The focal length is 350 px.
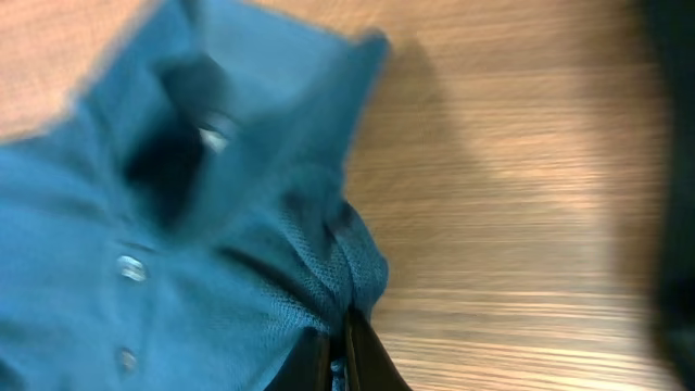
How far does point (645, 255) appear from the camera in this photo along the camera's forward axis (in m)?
0.15

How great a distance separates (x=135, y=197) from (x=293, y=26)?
13.7 cm

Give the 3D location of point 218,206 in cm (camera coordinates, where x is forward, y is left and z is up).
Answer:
(19.2, 6.8, -0.7)

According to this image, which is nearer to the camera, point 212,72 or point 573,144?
point 573,144

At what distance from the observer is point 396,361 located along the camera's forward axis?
0.18m

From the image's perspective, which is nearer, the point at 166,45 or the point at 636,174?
the point at 636,174

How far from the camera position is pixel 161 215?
0.21 meters

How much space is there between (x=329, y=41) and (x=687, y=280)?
19.1 centimetres

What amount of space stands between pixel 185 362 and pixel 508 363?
0.586 ft

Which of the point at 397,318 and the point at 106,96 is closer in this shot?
the point at 397,318

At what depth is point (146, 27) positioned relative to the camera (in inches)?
8.16

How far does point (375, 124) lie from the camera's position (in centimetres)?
18.0

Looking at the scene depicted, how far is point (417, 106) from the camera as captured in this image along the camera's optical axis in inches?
6.81

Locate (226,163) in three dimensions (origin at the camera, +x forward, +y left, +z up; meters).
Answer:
(0.195, 0.065, 0.017)

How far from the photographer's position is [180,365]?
0.684 ft

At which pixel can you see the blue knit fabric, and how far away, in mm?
(217,217), 189 mm

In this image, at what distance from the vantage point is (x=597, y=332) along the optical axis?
157mm

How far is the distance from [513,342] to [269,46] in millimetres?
194
